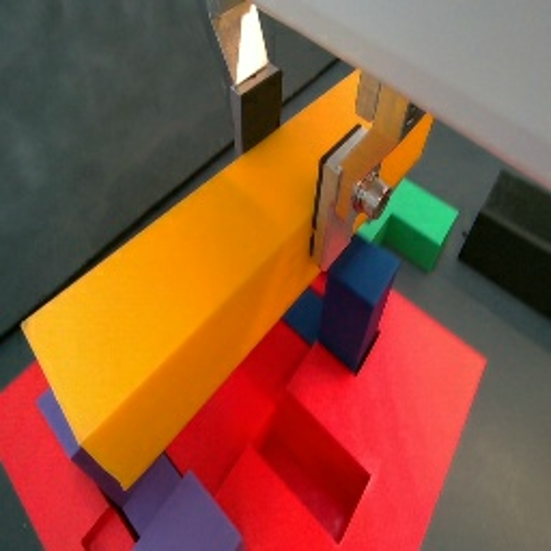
The image puts the spot at 306,235 at a depth of 0.127 m.
Seen from the camera, the spot at 468,438 lies at a depth of 0.253 m.
The estimated depth of the spot at 323,52 from the camera is 0.520 m.
From where the picture was taken, the spot at 295,212 is about 0.123 m away.
